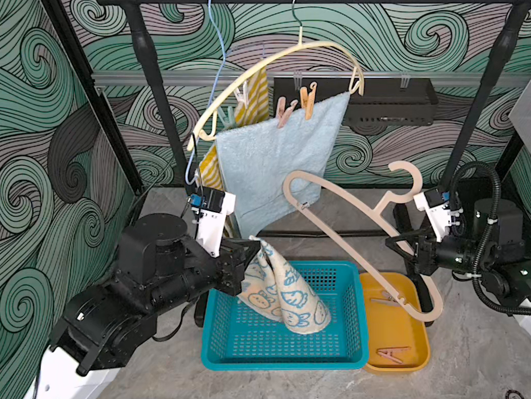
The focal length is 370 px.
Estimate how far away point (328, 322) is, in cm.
77.8
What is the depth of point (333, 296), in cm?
97.0
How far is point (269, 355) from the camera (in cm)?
88.2
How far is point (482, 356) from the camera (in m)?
0.880
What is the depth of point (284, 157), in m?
0.748
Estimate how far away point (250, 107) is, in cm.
75.3
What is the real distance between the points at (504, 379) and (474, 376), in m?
0.066
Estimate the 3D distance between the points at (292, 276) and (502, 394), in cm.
56.6
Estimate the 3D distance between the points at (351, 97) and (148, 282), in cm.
53.3
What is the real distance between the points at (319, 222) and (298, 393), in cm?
38.2
